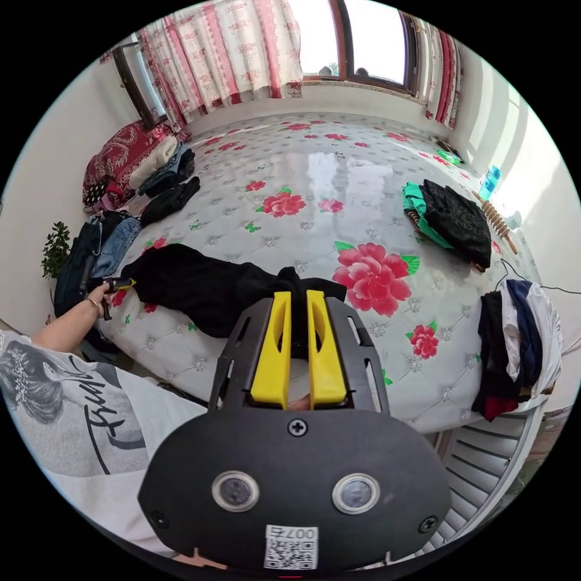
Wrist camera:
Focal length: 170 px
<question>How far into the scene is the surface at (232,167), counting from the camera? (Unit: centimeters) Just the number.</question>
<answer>69.1</answer>
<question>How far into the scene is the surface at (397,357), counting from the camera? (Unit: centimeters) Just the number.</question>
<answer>30.7</answer>
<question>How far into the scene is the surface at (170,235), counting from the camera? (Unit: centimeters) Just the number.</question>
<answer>53.9</answer>
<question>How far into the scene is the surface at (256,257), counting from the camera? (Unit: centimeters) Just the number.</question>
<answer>44.0</answer>
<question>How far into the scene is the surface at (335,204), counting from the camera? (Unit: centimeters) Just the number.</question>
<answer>49.5</answer>
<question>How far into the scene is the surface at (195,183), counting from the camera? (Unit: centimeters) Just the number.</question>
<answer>64.5</answer>
